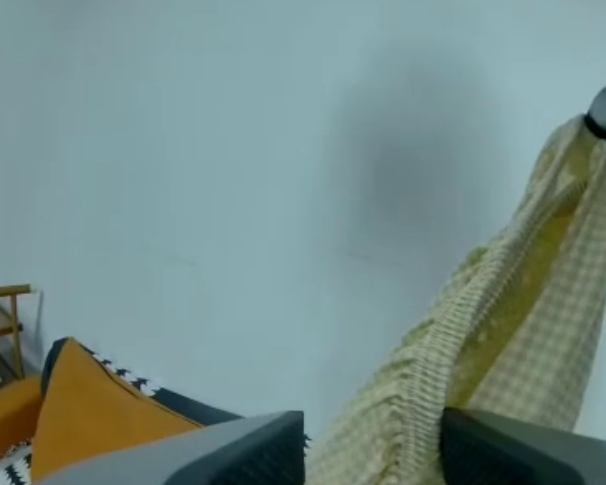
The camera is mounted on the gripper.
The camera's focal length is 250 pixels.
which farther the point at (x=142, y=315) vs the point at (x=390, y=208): point at (x=142, y=315)
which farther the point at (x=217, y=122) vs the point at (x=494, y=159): point at (x=217, y=122)
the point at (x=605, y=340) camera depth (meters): 0.27
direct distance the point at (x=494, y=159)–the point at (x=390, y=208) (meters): 0.22
